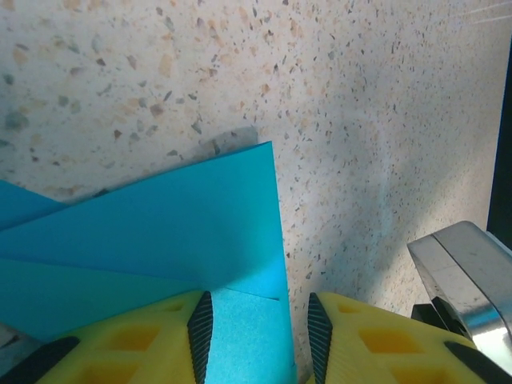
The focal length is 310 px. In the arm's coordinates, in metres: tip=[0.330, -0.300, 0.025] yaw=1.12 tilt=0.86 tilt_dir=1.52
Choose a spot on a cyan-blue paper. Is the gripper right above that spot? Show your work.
Cyan-blue paper: pixel (198, 226)
Spot straight below the gripper: (231, 291)
Offset right in the picture ≈ -0.013 m
Offset up in the picture ≈ 0.025 m
Picture right, in the arm's axes = (cos(yaw), sin(yaw)) = (cos(1.12), sin(1.12)) = (0.436, 0.900)
Picture up, in the arm's axes = (-sin(yaw), cos(yaw)) = (-0.900, 0.436)
Move = offset right × picture right + offset up × picture up = -0.013 × (0.436, 0.900) + 0.025 × (-0.900, 0.436) = (-0.028, -0.001) m
New position = tip + move = (0.330, -0.300) + (-0.028, -0.001) = (0.302, -0.301) m
Distance to move = √((-0.028)² + (-0.001)²) = 0.028 m
Lined up (within 0.02 m)? 0.028 ≥ 0.02, so no
